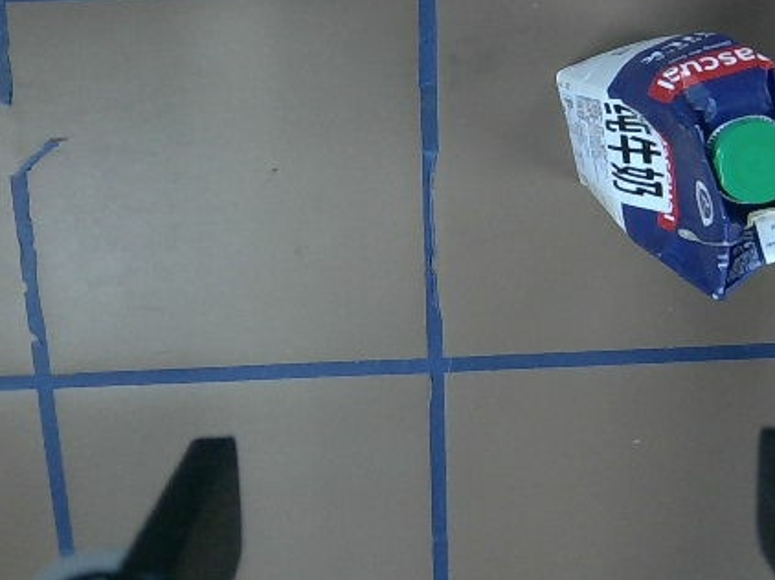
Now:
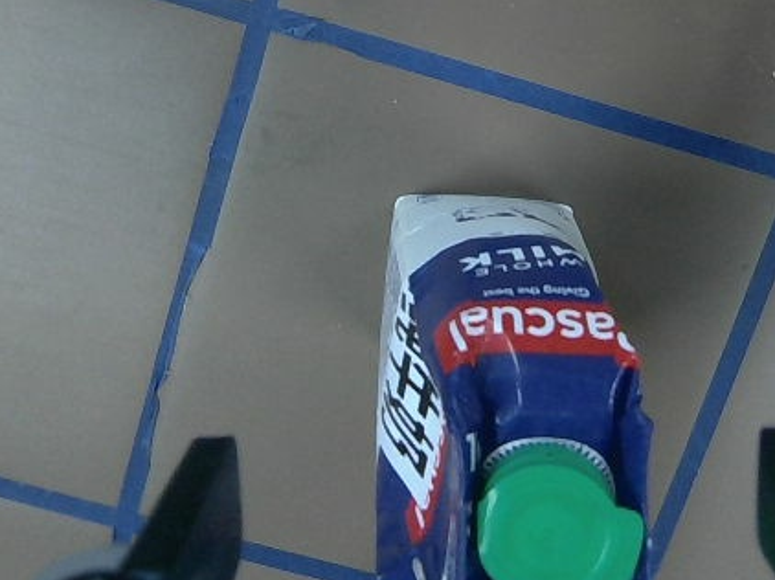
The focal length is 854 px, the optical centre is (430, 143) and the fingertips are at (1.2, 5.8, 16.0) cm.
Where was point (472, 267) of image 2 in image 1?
[651, 59]
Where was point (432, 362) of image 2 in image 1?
[653, 109]
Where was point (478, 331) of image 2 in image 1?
[676, 78]
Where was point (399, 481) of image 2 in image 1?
[645, 210]
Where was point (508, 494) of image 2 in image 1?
[728, 148]
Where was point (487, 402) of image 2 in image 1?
[697, 112]
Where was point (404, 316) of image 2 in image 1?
[611, 115]
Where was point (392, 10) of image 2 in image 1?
out of view
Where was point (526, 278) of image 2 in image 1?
[690, 48]
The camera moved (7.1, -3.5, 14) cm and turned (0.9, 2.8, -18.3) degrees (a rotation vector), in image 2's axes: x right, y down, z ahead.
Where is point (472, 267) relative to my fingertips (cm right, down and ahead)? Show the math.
Match in image 1: (651, 59)
Lens distortion: small
Corrected for the turn = (651, 59) rotated by (-0.9, -2.8, 18.3) degrees = (620, 139)
Shift in x = 620 − 472 = 148 px
Pixels from centre = 620 − 430 = 190 px
Depth = (focal length × move right − pixels from centre × move ahead) / shift = (854 × 7.1 − 190 × 14) / 148 = (6063.4 − 2660) / 148 = 3403.4 / 148 = 23.0 cm
Right of the camera = (x − centre x) × depth / focal length = (472 − 430) × 23.0 / 854 = 1.1 cm
Down from the camera = (y − centre y) × depth / focal length = (267 − 143) × 23.0 / 854 = 3.3 cm
From the fingertips = (right, down, depth) − fingertips = (1.1, 3.3, 23.0) − (1.2, 5.8, 16.0) = (-0.1, -2.5, 7.0) cm
Between the fingers? no
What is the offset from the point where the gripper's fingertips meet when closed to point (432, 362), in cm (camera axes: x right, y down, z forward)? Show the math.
Match in image 1: (653, 109)
Lens distortion: small
Corrected for the turn = (653, 109) rotated by (-0.9, -2.8, 18.3) degrees = (607, 187)
Shift in x = 607 − 432 = 175 px
Pixels from centre = 607 − 430 = 177 px
Depth = (focal length × move right − pixels from centre × move ahead) / shift = (854 × 7.1 − 177 × 14) / 175 = (6063.4 − 2478) / 175 = 3585.4 / 175 = 20.5 cm
Right of the camera = (x − centre x) × depth / focal length = (432 − 430) × 20.5 / 854 = 0.0 cm
Down from the camera = (y − centre y) × depth / focal length = (362 − 143) × 20.5 / 854 = 5.3 cm
From the fingertips = (right, down, depth) − fingertips = (0.0, 5.3, 20.5) − (1.2, 5.8, 16.0) = (-1.2, -0.5, 4.5) cm
Between the fingers? no
